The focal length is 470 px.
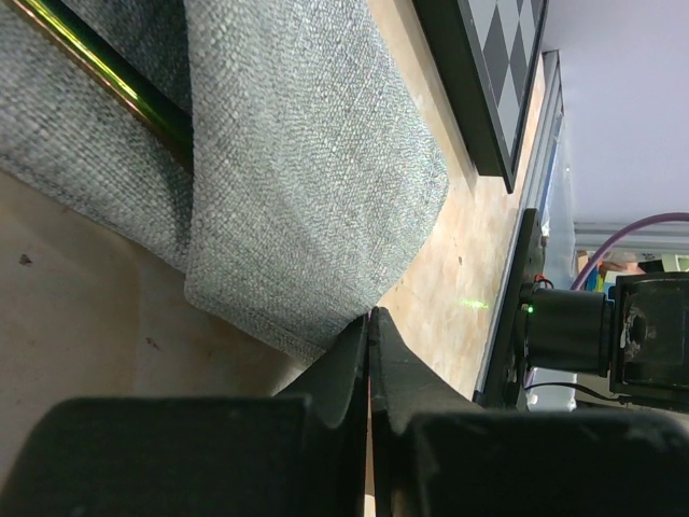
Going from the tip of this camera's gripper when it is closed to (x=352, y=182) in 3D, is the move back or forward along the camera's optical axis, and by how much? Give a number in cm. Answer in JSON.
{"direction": "back", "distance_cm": 3.1}

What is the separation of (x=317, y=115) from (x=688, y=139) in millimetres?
594

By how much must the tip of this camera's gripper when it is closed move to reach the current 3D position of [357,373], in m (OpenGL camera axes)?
(-0.006, -0.003, 0.056)

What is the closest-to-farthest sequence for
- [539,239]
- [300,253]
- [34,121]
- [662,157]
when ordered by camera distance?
1. [34,121]
2. [300,253]
3. [539,239]
4. [662,157]

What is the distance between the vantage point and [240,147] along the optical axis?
0.085 metres

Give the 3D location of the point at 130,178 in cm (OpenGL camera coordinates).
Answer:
(-3.7, 1.4, -8.2)

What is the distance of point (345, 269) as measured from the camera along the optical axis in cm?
12.0

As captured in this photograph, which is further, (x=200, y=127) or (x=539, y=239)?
(x=539, y=239)

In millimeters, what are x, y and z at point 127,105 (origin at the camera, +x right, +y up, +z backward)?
(-36, 25, -78)

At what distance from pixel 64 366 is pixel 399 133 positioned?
0.096m

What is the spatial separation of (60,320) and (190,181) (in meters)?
0.033

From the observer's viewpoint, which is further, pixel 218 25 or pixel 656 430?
pixel 218 25

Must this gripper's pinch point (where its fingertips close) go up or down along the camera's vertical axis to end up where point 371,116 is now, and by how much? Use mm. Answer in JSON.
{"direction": "up", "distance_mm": 56}

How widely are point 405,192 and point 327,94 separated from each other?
0.133ft

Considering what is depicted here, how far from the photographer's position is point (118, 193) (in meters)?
0.081

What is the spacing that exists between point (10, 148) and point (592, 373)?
0.352m

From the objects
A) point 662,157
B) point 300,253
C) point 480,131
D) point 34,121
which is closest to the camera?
point 34,121

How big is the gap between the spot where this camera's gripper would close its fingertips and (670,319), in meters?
0.233

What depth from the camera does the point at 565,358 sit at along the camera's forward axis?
328mm

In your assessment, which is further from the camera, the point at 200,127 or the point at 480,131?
the point at 480,131

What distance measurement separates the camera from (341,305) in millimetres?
122

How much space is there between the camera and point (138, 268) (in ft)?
0.308

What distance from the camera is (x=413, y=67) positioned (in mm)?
193

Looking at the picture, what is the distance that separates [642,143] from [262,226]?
1.984ft

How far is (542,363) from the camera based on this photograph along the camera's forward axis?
0.344 metres

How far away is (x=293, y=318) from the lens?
11.2 centimetres

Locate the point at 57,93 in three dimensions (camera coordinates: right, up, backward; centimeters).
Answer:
(-4.2, 2.4, -7.1)
